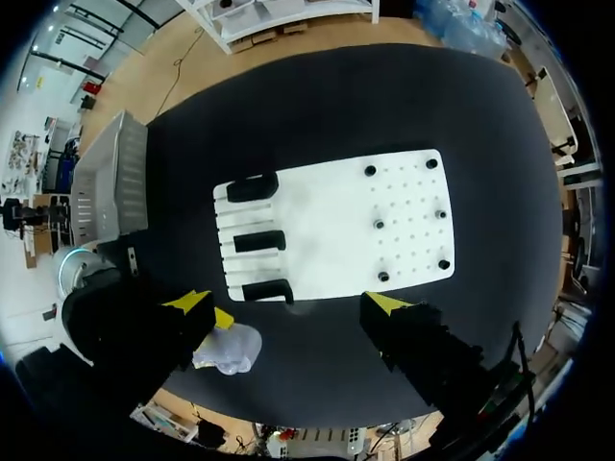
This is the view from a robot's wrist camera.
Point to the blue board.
I can't see the blue board here.
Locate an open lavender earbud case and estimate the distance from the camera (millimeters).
There isn't an open lavender earbud case in this view.
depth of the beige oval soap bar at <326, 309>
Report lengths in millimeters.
I can't see the beige oval soap bar here.
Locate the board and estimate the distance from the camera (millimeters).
<327, 225>, 225 millimetres
